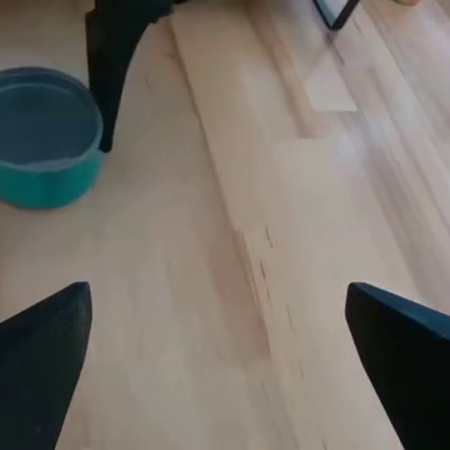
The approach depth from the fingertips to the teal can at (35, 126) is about 0.110 meters.
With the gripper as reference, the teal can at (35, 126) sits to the left.
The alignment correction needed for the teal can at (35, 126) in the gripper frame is 0.086 meters left and 0.032 meters up.
